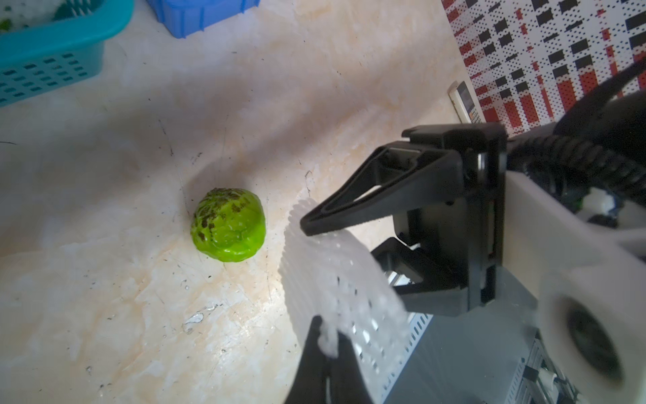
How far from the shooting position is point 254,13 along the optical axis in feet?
0.946

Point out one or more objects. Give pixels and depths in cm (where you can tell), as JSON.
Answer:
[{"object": "remote", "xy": [466, 101], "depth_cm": 48.8}, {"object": "white foam net", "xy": [331, 272]}, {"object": "bare custard apple", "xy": [227, 225], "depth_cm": 20.0}]

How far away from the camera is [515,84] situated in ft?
1.769

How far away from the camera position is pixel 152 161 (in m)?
0.228

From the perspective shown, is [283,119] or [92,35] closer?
[92,35]

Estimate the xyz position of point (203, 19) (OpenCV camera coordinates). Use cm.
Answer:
(-13.0, -17.8, 23.9)

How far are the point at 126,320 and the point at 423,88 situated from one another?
54.2 cm

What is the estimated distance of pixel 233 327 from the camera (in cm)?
25.7

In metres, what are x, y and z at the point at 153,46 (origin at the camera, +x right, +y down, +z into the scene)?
(-0.178, -0.148, 0.234)

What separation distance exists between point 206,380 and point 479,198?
0.301 m

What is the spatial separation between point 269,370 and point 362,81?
40.6 cm

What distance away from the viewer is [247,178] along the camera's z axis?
273 mm

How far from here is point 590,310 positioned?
2.84 inches

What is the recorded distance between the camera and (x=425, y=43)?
1.506 ft

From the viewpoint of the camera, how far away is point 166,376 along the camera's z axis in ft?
0.735

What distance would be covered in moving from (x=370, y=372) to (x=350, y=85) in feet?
1.170

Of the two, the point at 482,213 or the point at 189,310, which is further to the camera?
the point at 189,310

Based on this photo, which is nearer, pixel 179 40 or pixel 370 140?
pixel 179 40
